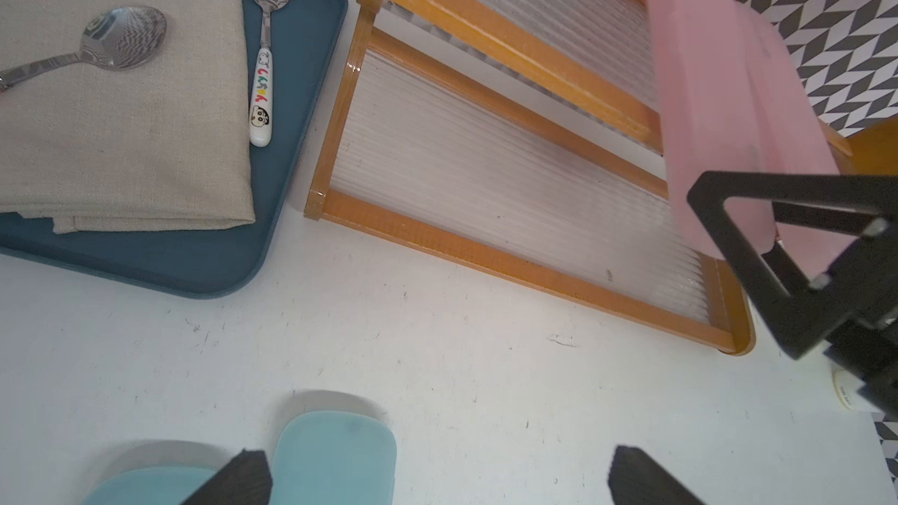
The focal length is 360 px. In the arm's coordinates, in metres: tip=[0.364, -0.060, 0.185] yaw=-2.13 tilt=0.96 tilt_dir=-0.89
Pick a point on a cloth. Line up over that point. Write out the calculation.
Cloth: at (102, 150)
Going straight down, the gripper lands at: (314, 437)
Error right in the image ≈ -0.153 m
Error up in the image ≈ 0.156 m
Image right, in the arm's axes = (cos(yaw), sin(yaw)) = (cos(-2.13), sin(-2.13)) = (-0.531, -0.848)
Image up, in the arm's axes = (-sin(yaw), cos(yaw)) = (0.848, -0.531)
Move = error right * image right + error up * image up = -0.153 * (-0.531, -0.848) + 0.156 * (0.848, -0.531) = (0.214, 0.047) m
Goal = tip + move = (0.364, -0.060) + (0.214, 0.047) = (0.578, -0.013) m
Distance to move = sqrt(0.214^2 + 0.047^2) = 0.219 m
Lined up already (within 0.02 m)? 0.219 >= 0.02, so no
